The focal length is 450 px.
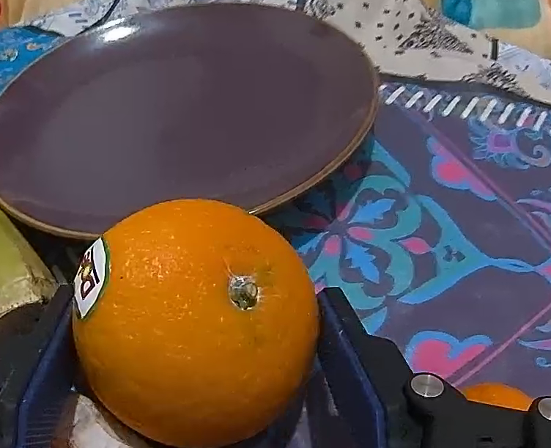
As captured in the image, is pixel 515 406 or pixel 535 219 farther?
pixel 535 219

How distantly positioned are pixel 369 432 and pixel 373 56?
0.21 m

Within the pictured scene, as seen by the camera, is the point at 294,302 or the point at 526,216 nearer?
the point at 294,302

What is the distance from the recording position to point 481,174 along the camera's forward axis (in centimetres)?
18.6

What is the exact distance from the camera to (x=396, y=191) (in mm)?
182

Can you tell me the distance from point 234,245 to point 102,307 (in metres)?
0.03

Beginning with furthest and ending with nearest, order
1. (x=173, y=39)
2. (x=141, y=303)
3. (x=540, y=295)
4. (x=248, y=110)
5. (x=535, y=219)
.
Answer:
(x=173, y=39)
(x=248, y=110)
(x=535, y=219)
(x=540, y=295)
(x=141, y=303)

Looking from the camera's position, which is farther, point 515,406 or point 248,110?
point 248,110

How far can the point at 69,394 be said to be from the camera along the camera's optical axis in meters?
0.10

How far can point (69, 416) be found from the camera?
3.73 inches

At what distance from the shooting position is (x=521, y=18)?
383mm

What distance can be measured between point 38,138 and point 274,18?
0.497 feet

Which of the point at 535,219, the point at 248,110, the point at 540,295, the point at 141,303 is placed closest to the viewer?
the point at 141,303

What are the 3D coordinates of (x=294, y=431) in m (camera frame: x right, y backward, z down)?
(0.007, -0.124, 0.061)

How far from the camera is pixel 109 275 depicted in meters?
0.09

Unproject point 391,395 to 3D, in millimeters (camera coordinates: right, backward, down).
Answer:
(22, -78, 32)

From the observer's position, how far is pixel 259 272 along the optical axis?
0.321 ft

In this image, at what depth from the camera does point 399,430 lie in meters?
0.07

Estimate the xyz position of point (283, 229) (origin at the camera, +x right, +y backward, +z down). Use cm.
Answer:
(0.3, -17.1, 0.2)

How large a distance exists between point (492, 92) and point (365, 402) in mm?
191

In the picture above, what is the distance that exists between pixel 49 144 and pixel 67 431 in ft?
0.50

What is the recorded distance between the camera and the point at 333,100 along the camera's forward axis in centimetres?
20.0

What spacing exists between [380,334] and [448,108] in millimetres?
128
